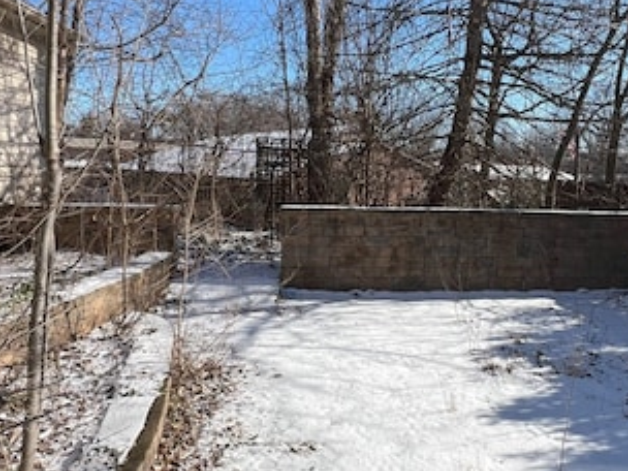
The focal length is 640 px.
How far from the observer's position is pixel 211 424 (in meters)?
4.09

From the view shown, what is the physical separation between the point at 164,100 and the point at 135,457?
2874 mm

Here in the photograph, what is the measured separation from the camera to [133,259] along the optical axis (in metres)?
7.58

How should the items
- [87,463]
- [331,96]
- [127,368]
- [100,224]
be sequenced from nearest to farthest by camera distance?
[87,463], [127,368], [100,224], [331,96]

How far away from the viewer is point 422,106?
10.5 metres

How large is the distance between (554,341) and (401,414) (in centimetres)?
223

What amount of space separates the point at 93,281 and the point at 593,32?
8.87m

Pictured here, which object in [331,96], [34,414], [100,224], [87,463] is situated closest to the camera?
[34,414]

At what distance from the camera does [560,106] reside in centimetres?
1088

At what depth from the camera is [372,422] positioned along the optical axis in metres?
4.09

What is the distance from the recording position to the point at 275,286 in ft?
25.8

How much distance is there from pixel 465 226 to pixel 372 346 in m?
2.77

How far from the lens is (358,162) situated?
9.90m

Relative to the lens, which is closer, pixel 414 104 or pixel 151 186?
pixel 151 186

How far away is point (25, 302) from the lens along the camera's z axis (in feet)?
14.0

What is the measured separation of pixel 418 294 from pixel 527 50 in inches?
210

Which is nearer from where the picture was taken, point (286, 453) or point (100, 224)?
point (286, 453)

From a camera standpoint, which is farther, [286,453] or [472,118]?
[472,118]

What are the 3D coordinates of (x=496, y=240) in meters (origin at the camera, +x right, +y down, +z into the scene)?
(2.29, 0.05, 7.81)

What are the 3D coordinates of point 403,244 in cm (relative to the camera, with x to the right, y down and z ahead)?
(111, 9, 772)

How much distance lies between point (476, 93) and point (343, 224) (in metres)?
4.30

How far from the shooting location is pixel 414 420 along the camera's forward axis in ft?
13.5

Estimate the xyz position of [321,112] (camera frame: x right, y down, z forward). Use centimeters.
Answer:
(15, -192, 991)
